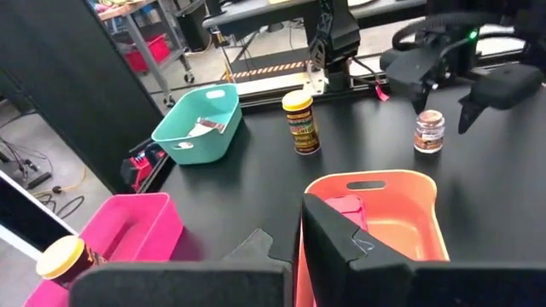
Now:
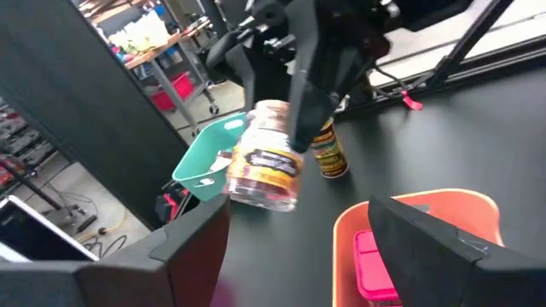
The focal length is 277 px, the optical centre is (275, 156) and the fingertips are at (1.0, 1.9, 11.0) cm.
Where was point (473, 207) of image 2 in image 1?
[416, 186]
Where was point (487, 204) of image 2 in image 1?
[429, 184]
